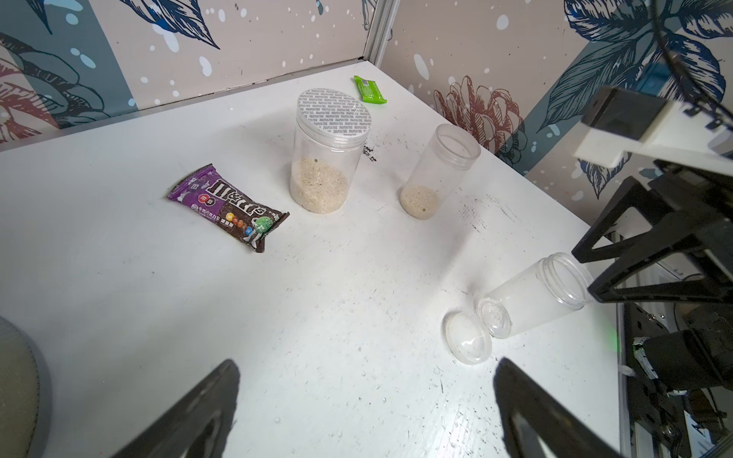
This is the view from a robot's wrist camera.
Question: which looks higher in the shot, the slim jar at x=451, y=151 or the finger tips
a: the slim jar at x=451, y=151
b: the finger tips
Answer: a

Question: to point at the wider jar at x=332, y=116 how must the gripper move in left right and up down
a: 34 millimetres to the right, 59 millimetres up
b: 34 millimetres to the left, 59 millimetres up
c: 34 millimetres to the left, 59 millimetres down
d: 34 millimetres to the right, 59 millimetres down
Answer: b

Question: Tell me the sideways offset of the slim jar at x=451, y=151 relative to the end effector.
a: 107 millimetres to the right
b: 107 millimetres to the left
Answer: a

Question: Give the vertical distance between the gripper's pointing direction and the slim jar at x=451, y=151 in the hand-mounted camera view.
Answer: 19 millimetres up

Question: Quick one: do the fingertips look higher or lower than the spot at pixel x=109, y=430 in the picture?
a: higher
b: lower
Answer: a

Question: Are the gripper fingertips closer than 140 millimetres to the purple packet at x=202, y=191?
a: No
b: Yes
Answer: a

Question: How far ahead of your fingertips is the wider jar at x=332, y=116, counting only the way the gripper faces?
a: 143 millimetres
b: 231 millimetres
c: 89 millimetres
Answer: b

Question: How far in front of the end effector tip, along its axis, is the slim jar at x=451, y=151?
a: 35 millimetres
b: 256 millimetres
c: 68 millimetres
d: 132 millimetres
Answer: b

